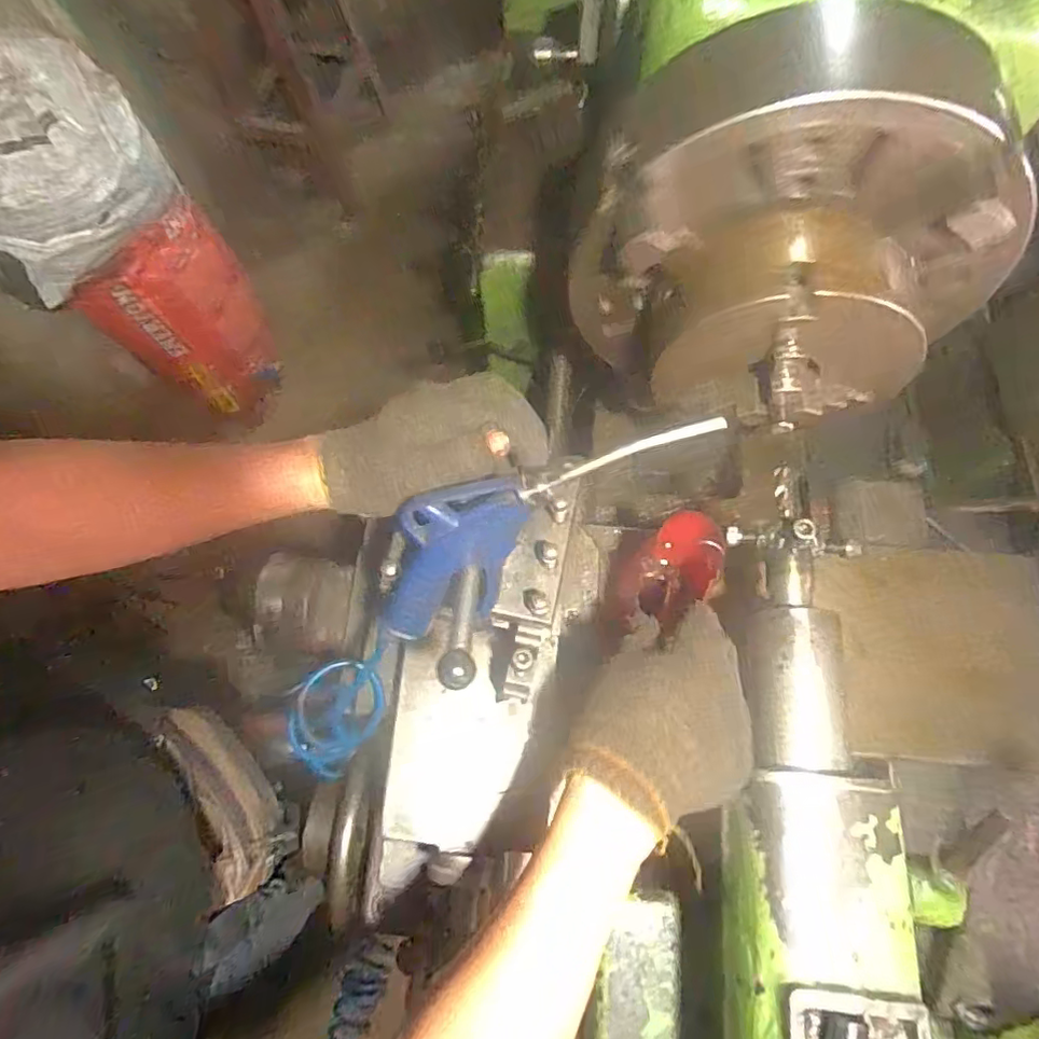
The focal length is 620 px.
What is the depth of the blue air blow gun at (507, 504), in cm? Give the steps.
Opposite edges: (402, 539), (728, 426)
Real size ≈ 21.8 cm
Size in pixels = √((728 - 402)² + (539 - 426)²) = 345 px
Depth = focal length × real size / size in pixels = 620 × 21.8 / 345 = 39.2 cm
